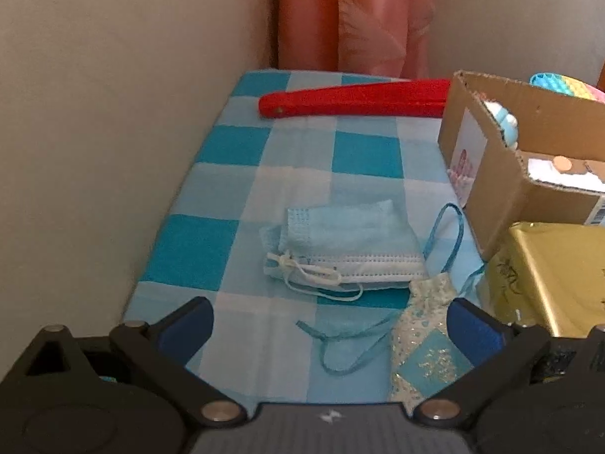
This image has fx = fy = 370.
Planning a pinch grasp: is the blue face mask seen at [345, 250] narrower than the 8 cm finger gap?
yes
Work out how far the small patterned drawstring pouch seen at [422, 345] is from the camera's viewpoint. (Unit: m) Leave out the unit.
0.163
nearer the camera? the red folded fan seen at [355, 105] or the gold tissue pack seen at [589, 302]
gold tissue pack
